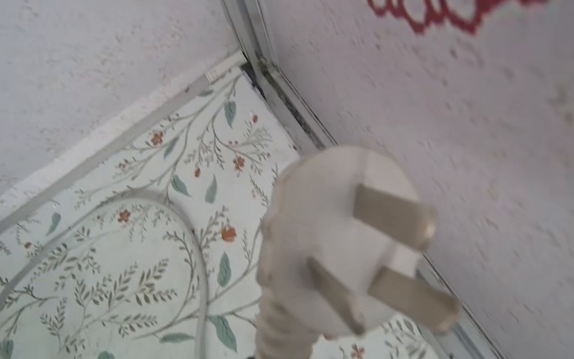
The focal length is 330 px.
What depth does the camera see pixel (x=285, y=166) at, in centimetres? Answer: 35.7 centimetres.
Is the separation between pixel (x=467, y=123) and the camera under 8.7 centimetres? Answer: No
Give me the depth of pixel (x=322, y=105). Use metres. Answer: Roughly 0.381 metres.
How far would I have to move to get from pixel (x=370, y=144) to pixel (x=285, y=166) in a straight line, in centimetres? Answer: About 9.1 centimetres.
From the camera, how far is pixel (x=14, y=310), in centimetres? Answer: Around 35.7 centimetres.
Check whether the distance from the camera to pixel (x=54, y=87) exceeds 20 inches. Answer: No
